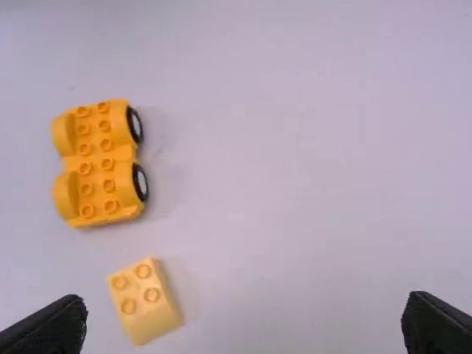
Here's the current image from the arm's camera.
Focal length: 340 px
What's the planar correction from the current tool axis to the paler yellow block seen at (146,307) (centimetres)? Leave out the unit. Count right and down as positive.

-6.3, 8.4

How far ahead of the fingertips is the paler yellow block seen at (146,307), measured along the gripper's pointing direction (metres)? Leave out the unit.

0.085

